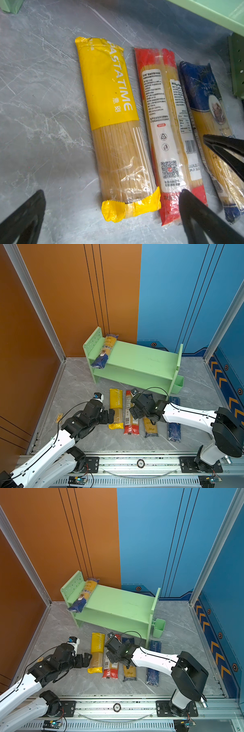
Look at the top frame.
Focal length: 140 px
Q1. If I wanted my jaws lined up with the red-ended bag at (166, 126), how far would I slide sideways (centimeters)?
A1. right: 8.9 centimeters

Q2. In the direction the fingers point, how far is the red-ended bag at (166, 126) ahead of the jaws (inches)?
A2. 5.2 inches

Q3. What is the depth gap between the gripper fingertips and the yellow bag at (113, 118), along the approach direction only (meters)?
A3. 0.122 meters

